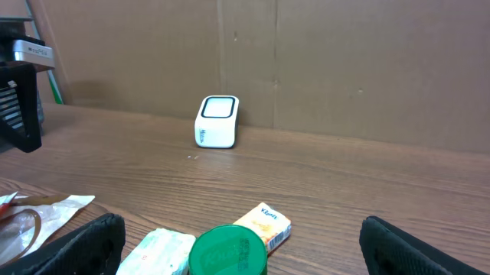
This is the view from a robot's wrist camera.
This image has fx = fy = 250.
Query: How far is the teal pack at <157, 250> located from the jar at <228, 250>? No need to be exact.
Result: 12 centimetres.
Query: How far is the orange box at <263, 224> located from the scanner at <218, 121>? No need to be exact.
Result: 28 centimetres.
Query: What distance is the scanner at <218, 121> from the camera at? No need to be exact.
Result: 54 centimetres.
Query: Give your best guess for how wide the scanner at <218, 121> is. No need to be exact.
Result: 9 centimetres.
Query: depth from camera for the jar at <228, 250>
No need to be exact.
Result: 21 centimetres.
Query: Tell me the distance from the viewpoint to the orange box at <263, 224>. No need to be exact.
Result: 31 centimetres.
